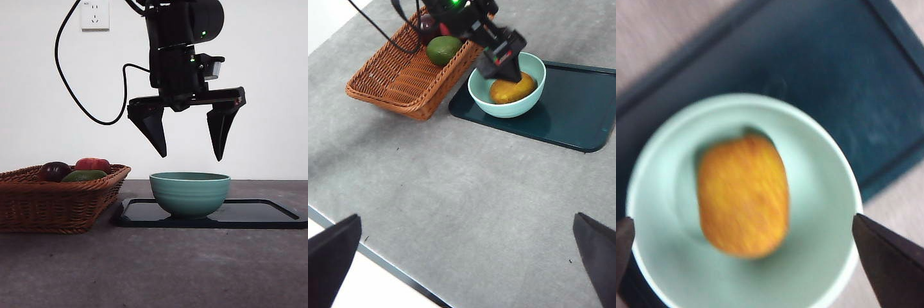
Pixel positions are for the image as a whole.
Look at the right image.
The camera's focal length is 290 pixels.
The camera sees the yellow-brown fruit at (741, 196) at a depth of 17cm.
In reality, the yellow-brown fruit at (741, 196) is 6cm wide.
